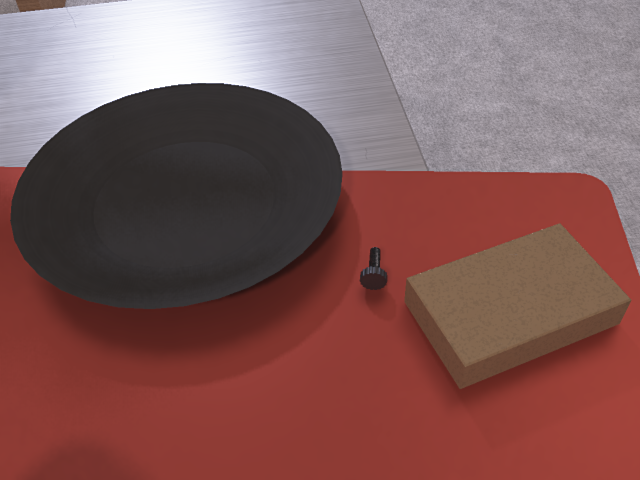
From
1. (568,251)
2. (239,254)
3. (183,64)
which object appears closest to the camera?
(568,251)

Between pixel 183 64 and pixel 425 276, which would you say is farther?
pixel 183 64

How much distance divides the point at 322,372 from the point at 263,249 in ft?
0.256

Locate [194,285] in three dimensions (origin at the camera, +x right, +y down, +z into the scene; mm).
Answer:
(-64, 23, 346)

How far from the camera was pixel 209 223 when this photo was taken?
0.390 m

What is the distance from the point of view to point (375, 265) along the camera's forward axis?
0.357 m

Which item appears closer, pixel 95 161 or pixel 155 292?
pixel 155 292

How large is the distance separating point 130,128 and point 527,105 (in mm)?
1546

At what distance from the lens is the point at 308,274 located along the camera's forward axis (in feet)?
1.204

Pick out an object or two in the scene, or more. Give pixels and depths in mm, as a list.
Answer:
- bolt (373,273): 348 mm
- box (513,303): 323 mm

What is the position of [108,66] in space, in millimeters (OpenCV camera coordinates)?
(-162, -133, 515)

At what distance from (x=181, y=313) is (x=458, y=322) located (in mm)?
142

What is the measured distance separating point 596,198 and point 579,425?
0.152 meters

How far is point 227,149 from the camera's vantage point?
17.11 inches

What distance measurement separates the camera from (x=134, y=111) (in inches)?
17.49

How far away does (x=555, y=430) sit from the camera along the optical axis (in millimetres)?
301

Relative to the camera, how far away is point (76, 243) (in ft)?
1.232

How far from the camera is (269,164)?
42.1 cm
